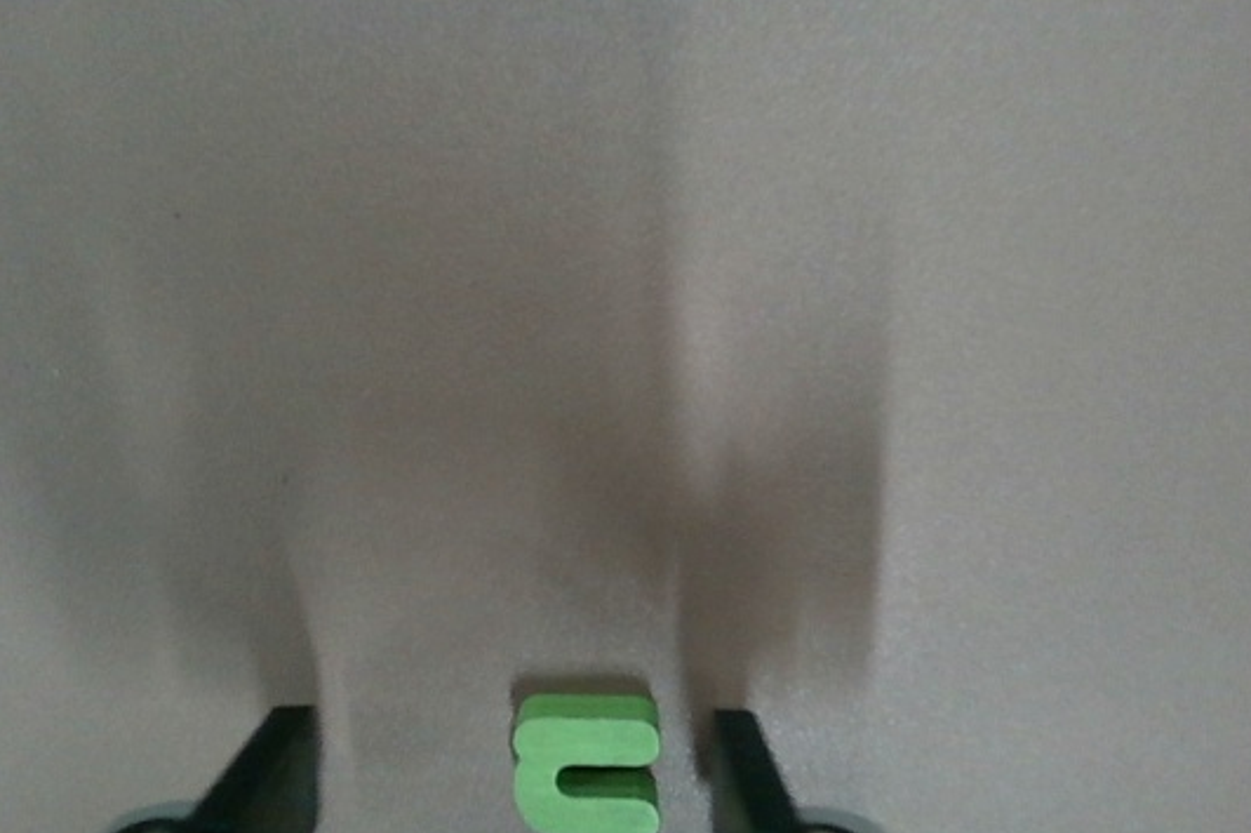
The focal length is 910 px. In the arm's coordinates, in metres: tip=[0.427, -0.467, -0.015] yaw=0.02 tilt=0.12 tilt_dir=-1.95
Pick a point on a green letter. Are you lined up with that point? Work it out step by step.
Green letter: pixel (586, 763)
Going straight down, the gripper lands at: (512, 780)
Offset right in the picture ≈ 0.013 m
Offset up in the picture ≈ 0.010 m
Picture right, in the arm's axes = (cos(yaw), sin(yaw)) = (cos(0.02), sin(0.02)) = (1.000, 0.020)
Picture up, in the arm's axes = (-sin(yaw), cos(yaw)) = (-0.020, 1.000)
Move = offset right * picture right + offset up * picture up = 0.013 * (1.000, 0.020) + 0.010 * (-0.020, 1.000) = (0.013, 0.010) m
Target = tip + move = (0.427, -0.467) + (0.013, 0.010) = (0.440, -0.457) m
Length of the move = sqrt(0.013^2 + 0.010^2) = 0.016 m
Lined up (within 0.02 m)? 0.016 < 0.02, so yes
